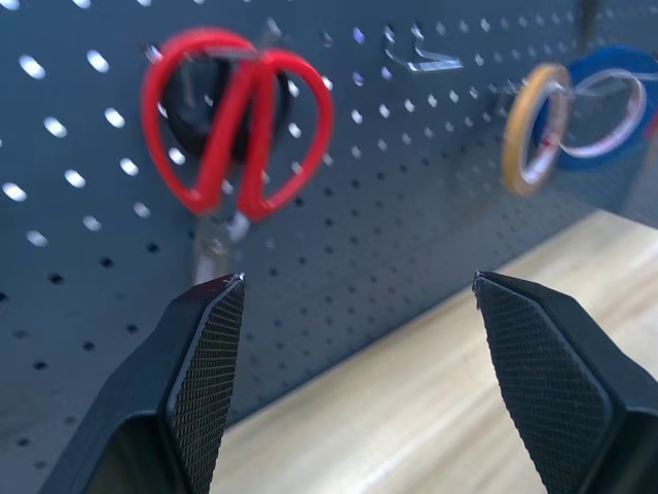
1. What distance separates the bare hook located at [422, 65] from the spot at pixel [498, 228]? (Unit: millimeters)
About 242 mm
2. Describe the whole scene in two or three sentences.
A dark pegboard full of small holes stands behind a pale wood-grain surface. Red-handled scissors hang in front of a black round item on the left, an empty metal hook sits near the top, and yellow, blue and white rolls hang on the right. Two dark gripper fingers with textured pads reach in from the bottom of the view.
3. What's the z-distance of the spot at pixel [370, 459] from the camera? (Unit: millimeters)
About 304 mm
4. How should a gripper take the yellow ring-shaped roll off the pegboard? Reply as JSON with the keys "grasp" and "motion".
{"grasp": "pinch the rim of the ring gently from both sides", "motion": "lift it clear of the hook's tip, then draw it away from the board"}
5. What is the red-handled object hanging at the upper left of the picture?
A pair of scissors
